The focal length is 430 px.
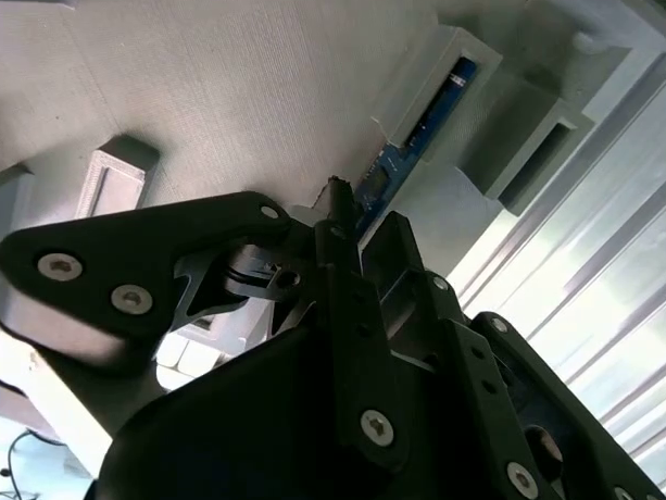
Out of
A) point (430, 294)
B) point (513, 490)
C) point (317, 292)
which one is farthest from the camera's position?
point (430, 294)

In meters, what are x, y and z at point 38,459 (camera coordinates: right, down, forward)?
(-0.962, 0.683, 1.388)

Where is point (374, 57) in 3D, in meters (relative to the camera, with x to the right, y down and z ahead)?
(0.013, -0.061, 0.137)

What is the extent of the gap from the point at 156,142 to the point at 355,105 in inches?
2.75

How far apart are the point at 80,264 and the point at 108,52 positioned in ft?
0.30

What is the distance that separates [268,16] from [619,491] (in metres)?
0.15

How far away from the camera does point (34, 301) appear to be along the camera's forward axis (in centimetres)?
6.6

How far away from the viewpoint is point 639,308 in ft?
0.64

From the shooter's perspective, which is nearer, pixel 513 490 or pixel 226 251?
pixel 513 490

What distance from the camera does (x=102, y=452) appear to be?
0.209 feet

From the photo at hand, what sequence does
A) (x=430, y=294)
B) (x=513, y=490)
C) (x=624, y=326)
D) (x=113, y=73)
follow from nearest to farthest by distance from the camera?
(x=513, y=490) → (x=430, y=294) → (x=113, y=73) → (x=624, y=326)

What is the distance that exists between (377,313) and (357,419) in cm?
2.9

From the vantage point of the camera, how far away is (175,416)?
0.204 ft

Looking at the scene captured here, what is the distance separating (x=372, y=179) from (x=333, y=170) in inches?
0.64

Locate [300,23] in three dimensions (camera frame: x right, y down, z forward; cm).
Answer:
(-1.0, -7.0, 13.2)

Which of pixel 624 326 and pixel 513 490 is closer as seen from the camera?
pixel 513 490

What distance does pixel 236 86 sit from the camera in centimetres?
14.0

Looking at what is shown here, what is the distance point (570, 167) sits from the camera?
16.2 centimetres

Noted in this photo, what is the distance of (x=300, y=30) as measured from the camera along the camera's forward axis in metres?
0.13

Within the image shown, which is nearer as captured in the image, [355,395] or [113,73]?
[355,395]

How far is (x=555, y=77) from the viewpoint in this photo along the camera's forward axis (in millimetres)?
141

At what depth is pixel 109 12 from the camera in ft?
0.42

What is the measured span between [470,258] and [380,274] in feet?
0.19
